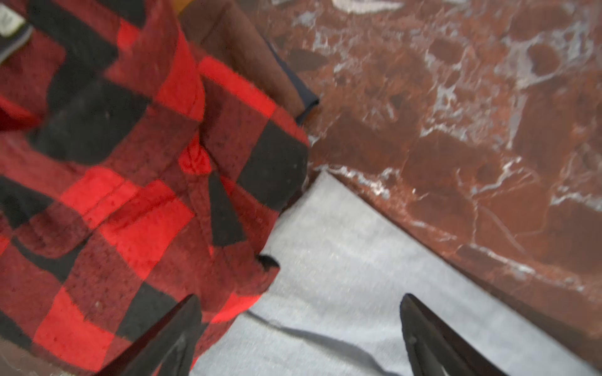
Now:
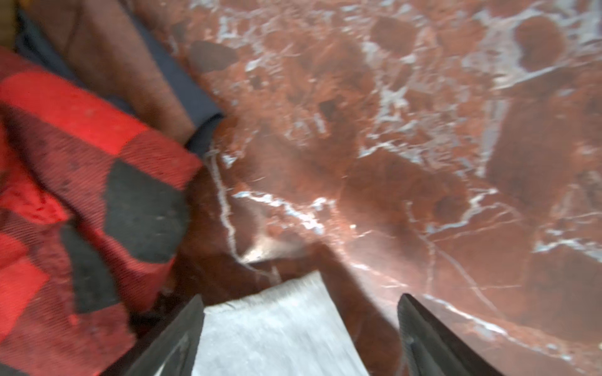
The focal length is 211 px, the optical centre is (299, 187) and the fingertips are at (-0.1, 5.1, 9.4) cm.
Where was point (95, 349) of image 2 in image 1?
[230, 276]
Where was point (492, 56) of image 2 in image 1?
[514, 66]
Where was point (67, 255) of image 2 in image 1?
[209, 199]
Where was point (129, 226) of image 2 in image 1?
[265, 175]
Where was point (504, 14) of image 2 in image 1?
[521, 39]
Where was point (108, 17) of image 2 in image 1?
[243, 26]
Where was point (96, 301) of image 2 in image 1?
[228, 238]
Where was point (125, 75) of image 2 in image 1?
[252, 69]
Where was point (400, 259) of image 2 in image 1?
[451, 216]
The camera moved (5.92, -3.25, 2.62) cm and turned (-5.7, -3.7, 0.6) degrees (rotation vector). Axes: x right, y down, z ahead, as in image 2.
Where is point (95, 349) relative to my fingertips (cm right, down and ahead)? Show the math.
In image 1: (230, 276)
Lens distortion: small
Without the rotation = (230, 276) rotated by (5.7, 3.7, -0.6) degrees = (248, 251)
Shift in x = 248 − 95 = 153 px
Pixels from centre = 248 − 299 = -51 px
Depth = (focal length × move right − pixels from centre × move ahead) ÷ shift = (211 × 5.92 − (-51) × 2.62) ÷ 153 = (1249.12 − (-133.62)) ÷ 153 = 1382.74 ÷ 153 = 9.0 cm
Right of the camera ≈ -8.7 cm
Down from the camera ≈ 6.5 cm
From the fingertips = (right, down, depth) − fingertips = (-8.7, 6.5, 9.0) − (-0.1, 5.1, 9.4) = (-8.6, 1.4, -0.4) cm
Between the fingers? no
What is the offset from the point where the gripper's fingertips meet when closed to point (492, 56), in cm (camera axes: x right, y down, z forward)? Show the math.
In image 1: (514, 66)
Lens distortion: small
Without the rotation = (514, 66) rotated by (5.7, 3.7, -0.6) degrees = (559, 23)
Shift in x = 559 − 492 = 67 px
Pixels from centre = 559 − 299 = 260 px
Depth = (focal length × move right − pixels from centre × move ahead) ÷ shift = (211 × 5.92 − 260 × 2.62) ÷ 67 = (1249.12 − 681.2) ÷ 67 = 567.92 ÷ 67 = 8.5 cm
Right of the camera ≈ 7.8 cm
Down from the camera ≈ -4.9 cm
From the fingertips = (right, down, depth) − fingertips = (7.8, -4.9, 8.5) − (-0.1, 5.1, 9.4) = (7.9, -10.0, -0.9) cm
Between the fingers? no
